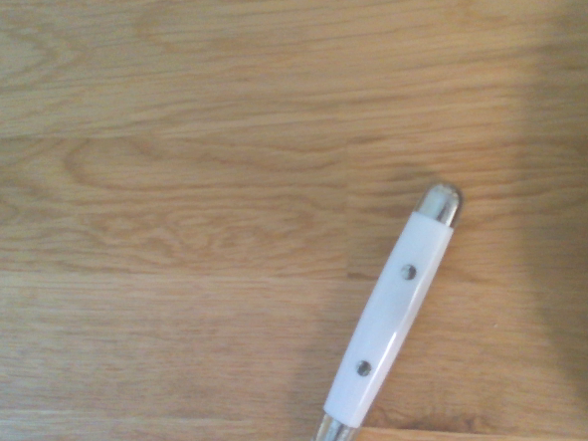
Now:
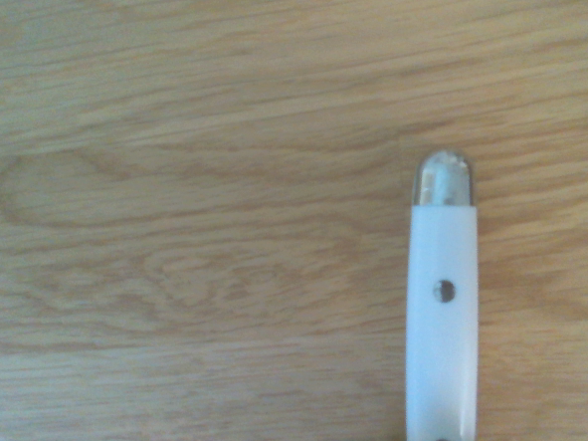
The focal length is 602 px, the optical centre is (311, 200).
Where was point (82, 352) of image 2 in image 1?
[120, 275]
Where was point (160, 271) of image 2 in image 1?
[177, 224]
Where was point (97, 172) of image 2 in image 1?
[140, 153]
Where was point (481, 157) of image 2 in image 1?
[402, 164]
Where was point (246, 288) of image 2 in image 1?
[234, 241]
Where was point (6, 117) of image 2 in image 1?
[81, 111]
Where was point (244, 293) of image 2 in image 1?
[232, 244]
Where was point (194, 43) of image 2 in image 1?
[213, 69]
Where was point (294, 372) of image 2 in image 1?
[261, 301]
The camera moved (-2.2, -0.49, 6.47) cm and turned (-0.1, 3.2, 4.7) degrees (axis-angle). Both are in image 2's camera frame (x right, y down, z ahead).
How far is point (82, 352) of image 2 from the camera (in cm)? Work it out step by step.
In image 1: (120, 275)
Lens distortion: small
Corrected for the turn = (120, 275) rotated by (0.1, -3.2, -4.7) degrees = (89, 292)
Disparity in y = 292 - 352 = -60 px
Pixels from centre = 292 - 200 = 92 px
Depth = (focal length * move down - pixels from centre * move ahead) / disparity = (602 * (-0.49) - 92 * 6.47) / (-60) = (-294.98 - 595.24) / (-60) = -890.22 / (-60) = 14.8 cm
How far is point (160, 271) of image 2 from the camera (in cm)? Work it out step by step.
In image 1: (177, 224)
Lens distortion: small
Corrected for the turn = (177, 224) rotated by (0.1, -3.2, -4.7) degrees = (144, 236)
Disparity in y = 236 - 271 = -35 px
Pixels from centre = 236 - 200 = 36 px
Depth = (focal length * move down - pixels from centre * move ahead) / disparity = (602 * (-0.49) - 36 * 6.47) / (-35) = (-294.98 - 232.92) / (-35) = -527.9 / (-35) = 15.1 cm
